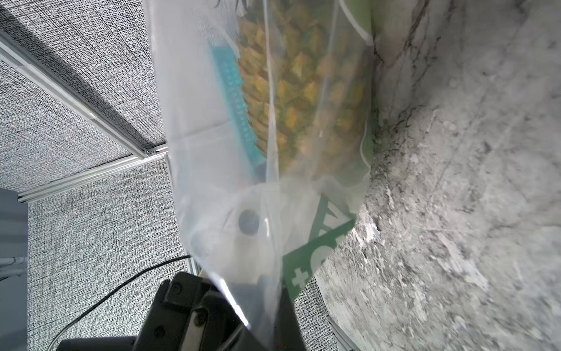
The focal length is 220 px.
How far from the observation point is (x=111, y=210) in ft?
2.699

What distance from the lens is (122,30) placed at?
46.4 centimetres

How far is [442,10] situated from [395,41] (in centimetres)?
3.3

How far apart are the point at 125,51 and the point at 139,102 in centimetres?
17.6

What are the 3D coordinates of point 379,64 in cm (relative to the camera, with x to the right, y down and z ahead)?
(7.2, -7.6, 16.1)

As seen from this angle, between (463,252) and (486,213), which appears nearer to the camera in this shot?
(486,213)

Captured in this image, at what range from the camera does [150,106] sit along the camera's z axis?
27.06 inches

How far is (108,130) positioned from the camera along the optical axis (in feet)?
2.122

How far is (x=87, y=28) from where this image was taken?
43.5 cm

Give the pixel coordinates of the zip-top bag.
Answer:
(203, 143)

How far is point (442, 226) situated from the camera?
157 mm

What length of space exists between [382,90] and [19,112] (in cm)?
82.4

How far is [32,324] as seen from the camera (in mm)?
713

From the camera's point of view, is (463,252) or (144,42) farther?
(144,42)

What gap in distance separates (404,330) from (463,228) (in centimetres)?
18.3

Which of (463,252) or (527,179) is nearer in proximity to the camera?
(527,179)

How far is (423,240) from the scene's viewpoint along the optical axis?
0.181 m

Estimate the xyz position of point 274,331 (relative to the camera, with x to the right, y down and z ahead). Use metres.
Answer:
(-0.002, 0.043, 0.068)
